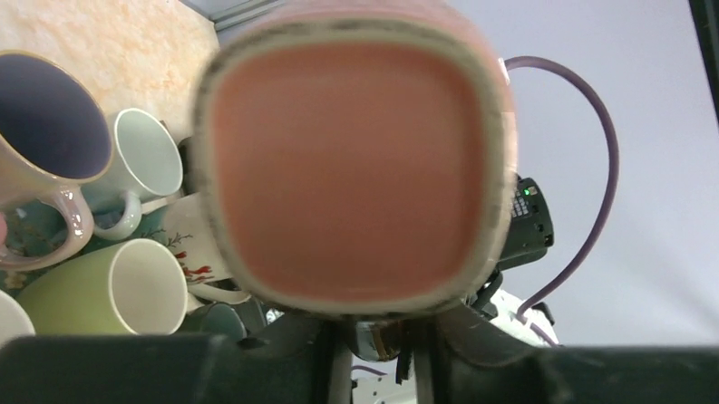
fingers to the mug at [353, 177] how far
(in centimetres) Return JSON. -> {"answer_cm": 7.9}
